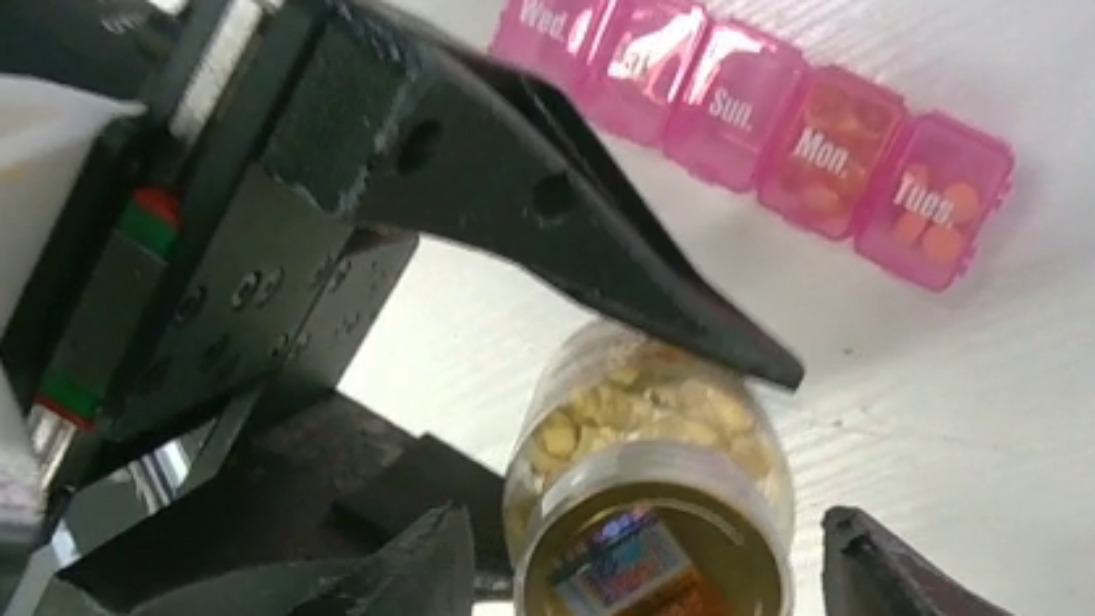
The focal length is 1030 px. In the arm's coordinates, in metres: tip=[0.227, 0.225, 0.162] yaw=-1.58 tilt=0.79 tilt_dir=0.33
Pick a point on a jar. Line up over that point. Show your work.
Jar: pixel (650, 486)
Where the gripper would land: (647, 527)
Gap right in the image ~ 0.004 m
Gap up in the image ~ 0.009 m
Image right, in the arm's axes = (cos(yaw), sin(yaw)) = (cos(-1.58), sin(-1.58)) = (-0.009, -1.000)
Image up, in the arm's axes = (-sin(yaw), cos(yaw)) = (1.000, -0.009)
Move = gap right * image right + gap up * image up = 0.004 * (-0.009, -1.000) + 0.009 * (1.000, -0.009) = (0.009, -0.004) m
New position = tip + move = (0.227, 0.225) + (0.009, -0.004) = (0.236, 0.221) m
Distance to move = sqrt(0.009**2 + (-0.004)**2) = 0.010 m
Lined up to begin with (within 0.02 m)? 0.010 < 0.02, so yes
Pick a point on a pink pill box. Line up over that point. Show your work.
Pink pill box: pixel (941, 179)
Where the gripper would land: (647, 527)
Gap right in the image ~ 0.033 m
Gap up in the image ~ 0.057 m
Image right, in the arm's axes = (cos(yaw), sin(yaw)) = (cos(-1.58), sin(-1.58)) = (-0.009, -1.000)
Image up, in the arm's axes = (-sin(yaw), cos(yaw)) = (1.000, -0.009)
Move = gap right * image right + gap up * image up = 0.033 * (-0.009, -1.000) + 0.057 * (1.000, -0.009) = (0.057, -0.034) m
New position = tip + move = (0.227, 0.225) + (0.057, -0.034) = (0.284, 0.191) m
Distance to move = sqrt(0.057**2 + (-0.034)**2) = 0.066 m
Lined up to begin with (within 0.02 m)? 0.066 >= 0.02, so no
